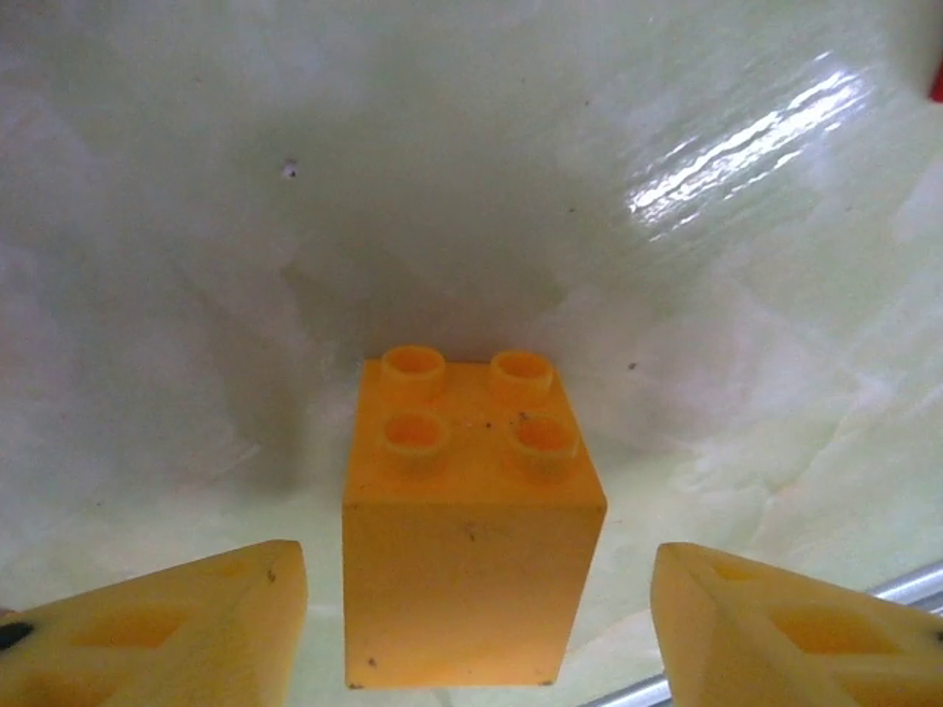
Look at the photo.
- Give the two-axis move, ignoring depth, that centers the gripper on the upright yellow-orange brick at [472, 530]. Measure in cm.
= left 0.1 / up 2.0
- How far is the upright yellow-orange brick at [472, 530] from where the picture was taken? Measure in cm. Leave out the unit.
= 7.0
